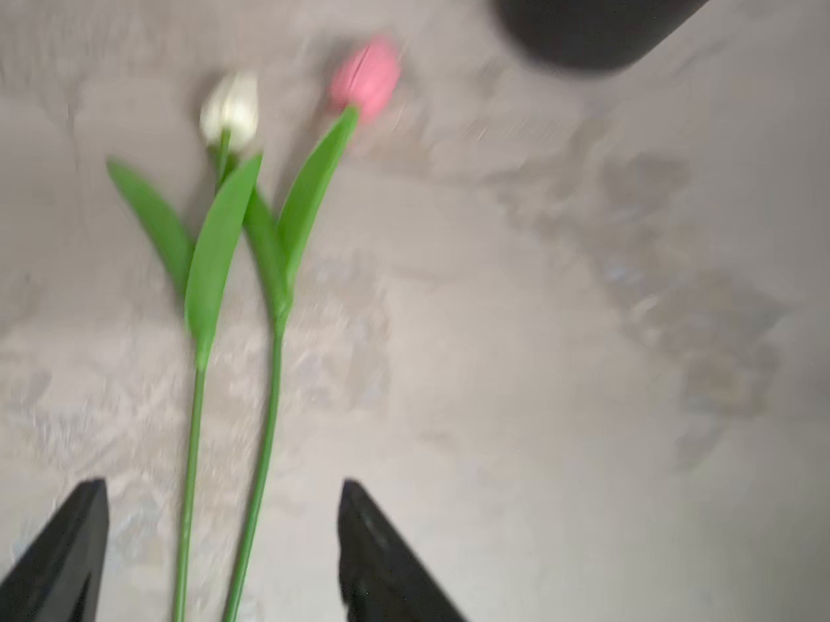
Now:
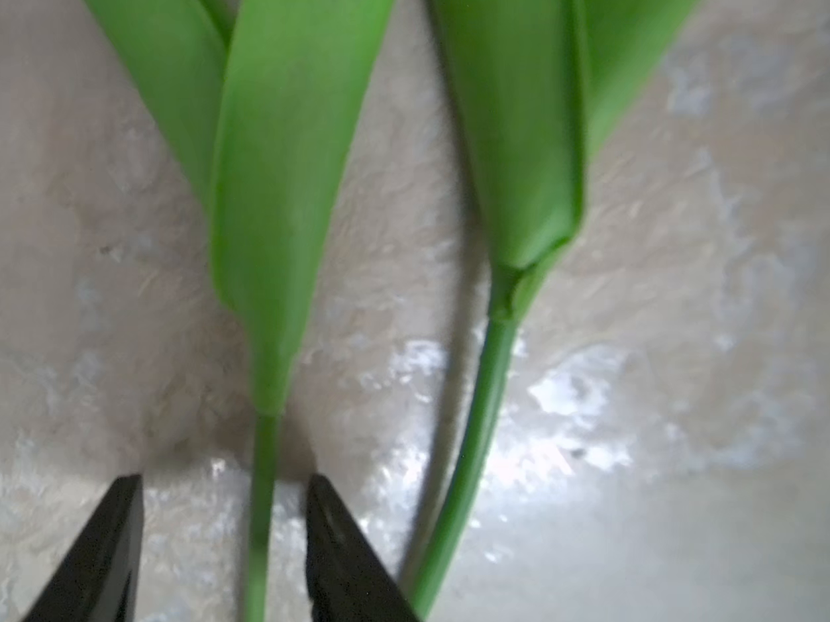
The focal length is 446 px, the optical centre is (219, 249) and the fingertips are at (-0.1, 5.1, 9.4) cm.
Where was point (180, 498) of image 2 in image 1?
[158, 436]
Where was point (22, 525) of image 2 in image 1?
[74, 457]
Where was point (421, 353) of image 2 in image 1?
[256, 358]
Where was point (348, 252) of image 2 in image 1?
[229, 320]
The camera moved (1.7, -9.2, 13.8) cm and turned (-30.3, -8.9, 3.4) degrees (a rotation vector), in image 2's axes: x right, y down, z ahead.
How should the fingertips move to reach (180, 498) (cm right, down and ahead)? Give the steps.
Match in image 1: (158, 436)
Lens distortion: small
With the camera's turn undone = (158, 436) rotated by (30.3, 8.9, -3.4) degrees = (235, 190)
Disparity in y = 190 - 498 = -308 px
Pixels from centre = 190 - 249 = -59 px
Depth = (focal length * move down - pixels from centre * move ahead) / disparity = (446 * (-9.2) - (-59) * 13.8) / (-308) = (-4103.2 - (-814.2)) / (-308) = -3289 / (-308) = 10.7 cm
Right of the camera: about -0.9 cm
Down from the camera: about 5.6 cm
From the fingertips = (right, down, depth) - fingertips = (-0.9, 5.6, 10.7) - (-0.1, 5.1, 9.4) = (-0.8, 0.5, 1.3) cm
Is that point where the fingertips would close? maybe
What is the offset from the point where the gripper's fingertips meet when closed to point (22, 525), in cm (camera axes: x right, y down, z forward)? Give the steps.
Match in image 1: (74, 457)
Lens distortion: small
With the camera's turn undone = (74, 457) rotated by (30.3, 8.9, -3.4) degrees = (163, 210)
Disparity in y = 210 - 525 = -315 px
Pixels from centre = 210 - 249 = -39 px
Depth = (focal length * move down - pixels from centre * move ahead) / disparity = (446 * (-9.2) - (-39) * 13.8) / (-315) = (-4103.2 - (-538.2)) / (-315) = -3565 / (-315) = 11.3 cm
Right of the camera: about -5.0 cm
Down from the camera: about 6.6 cm
From the fingertips = (right, down, depth) - fingertips = (-5.0, 6.6, 11.3) - (-0.1, 5.1, 9.4) = (-4.9, 1.5, 1.9) cm
Is that point where the fingertips would close? no
